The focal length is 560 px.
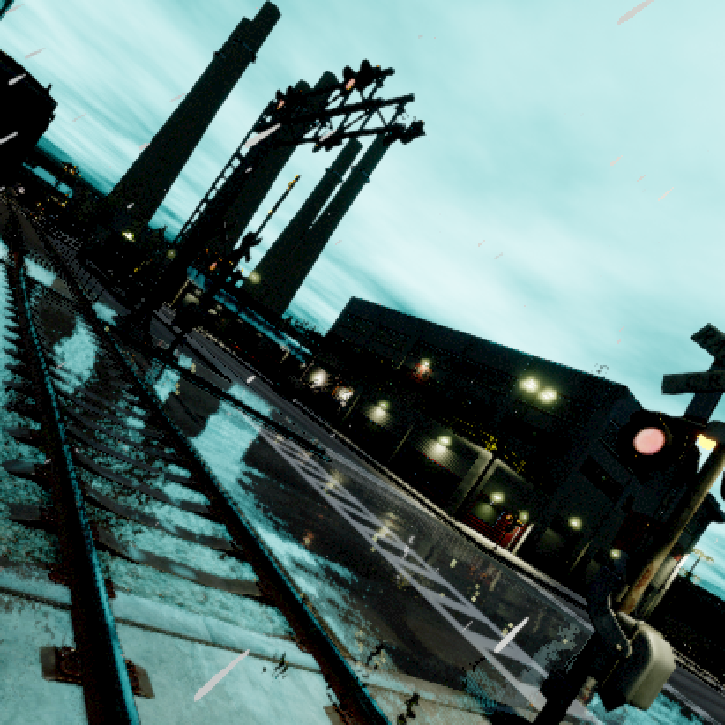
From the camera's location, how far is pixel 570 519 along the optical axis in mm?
43086

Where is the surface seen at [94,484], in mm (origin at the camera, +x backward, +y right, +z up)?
(-5388, -2602, -1198)

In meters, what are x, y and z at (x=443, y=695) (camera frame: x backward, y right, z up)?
(-5.50, 0.82, -3.40)

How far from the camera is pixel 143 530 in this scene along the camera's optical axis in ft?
16.6

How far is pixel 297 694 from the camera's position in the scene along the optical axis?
152 inches

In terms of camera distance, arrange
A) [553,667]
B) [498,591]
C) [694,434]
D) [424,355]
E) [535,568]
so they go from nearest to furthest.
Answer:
1. [694,434]
2. [553,667]
3. [498,591]
4. [535,568]
5. [424,355]

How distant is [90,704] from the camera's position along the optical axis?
256 cm

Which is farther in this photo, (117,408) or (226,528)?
(117,408)

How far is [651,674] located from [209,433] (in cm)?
979

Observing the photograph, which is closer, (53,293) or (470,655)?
(470,655)

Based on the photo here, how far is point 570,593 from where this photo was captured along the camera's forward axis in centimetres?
4017

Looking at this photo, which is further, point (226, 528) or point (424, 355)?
point (424, 355)

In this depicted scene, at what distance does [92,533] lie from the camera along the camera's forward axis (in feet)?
13.7

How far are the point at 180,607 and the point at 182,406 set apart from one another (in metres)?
10.0

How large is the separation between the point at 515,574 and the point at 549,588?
258 inches

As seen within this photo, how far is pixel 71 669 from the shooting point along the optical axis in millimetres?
2684

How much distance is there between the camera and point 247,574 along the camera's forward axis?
557 centimetres

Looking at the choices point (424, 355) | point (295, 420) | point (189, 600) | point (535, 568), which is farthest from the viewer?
point (424, 355)

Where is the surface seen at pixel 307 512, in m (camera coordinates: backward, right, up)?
(-11.23, -1.12, -3.07)

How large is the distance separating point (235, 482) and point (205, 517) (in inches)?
136

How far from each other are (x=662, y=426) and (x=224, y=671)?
605cm

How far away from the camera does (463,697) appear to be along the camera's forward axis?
5.79m

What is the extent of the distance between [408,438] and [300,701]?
3915 cm
